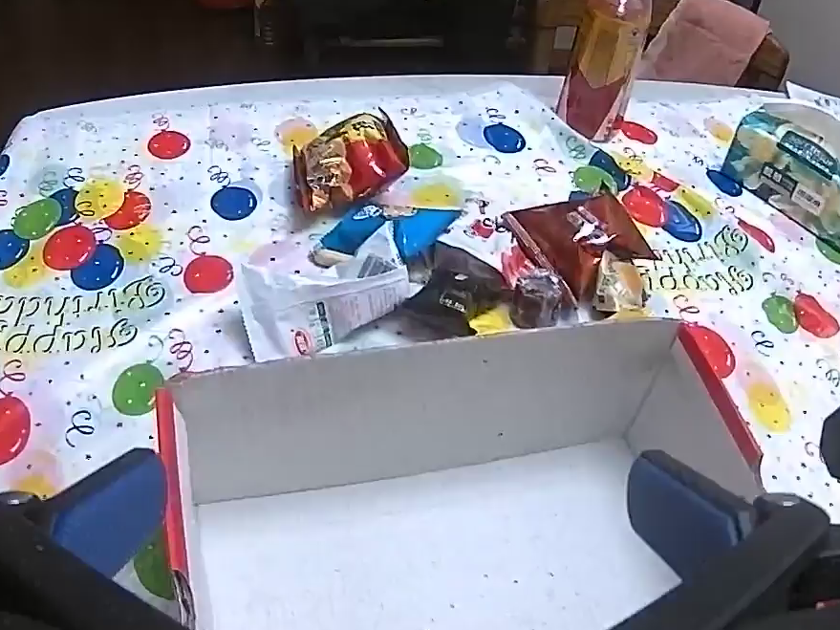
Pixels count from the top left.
Rotating the image by a half turn, which half holds the brown packet at x=574, y=232, left or right?
A: right B: left
B

If the photo were a map with north at the top, would the white packet at x=320, y=302 be north of the juice bottle at x=602, y=54?
A: yes B: no
B

Shove the blue-white packet at x=381, y=245 toward the juice bottle at x=602, y=54: does it go left or right in this picture?
A: left B: right
B

Viewed from the camera, which direction does the brown packet at x=574, y=232 move if it trades places with the blue-white packet at x=381, y=245: left or right?
A: left B: right
A

